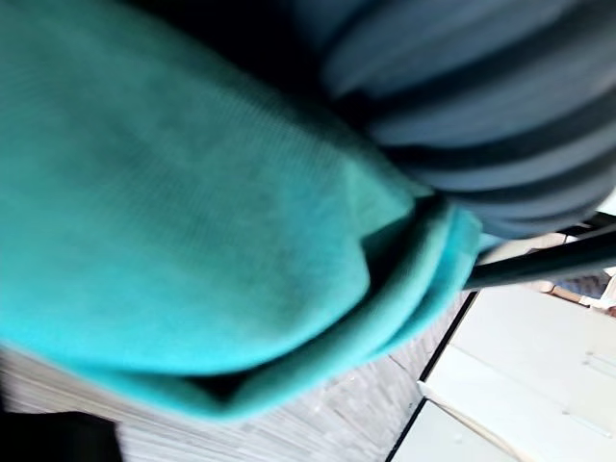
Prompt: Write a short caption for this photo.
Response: A blurry close-up of teal fabric beside a dark ribbed object, with white cabinets in the background.

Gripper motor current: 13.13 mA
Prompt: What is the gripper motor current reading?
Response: The gripper motor current is 13.13 mA.

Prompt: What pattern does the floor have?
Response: Wood-like grain

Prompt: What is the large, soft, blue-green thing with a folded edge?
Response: It is a piece of fabric.

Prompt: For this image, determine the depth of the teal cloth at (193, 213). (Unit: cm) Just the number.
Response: 6.0

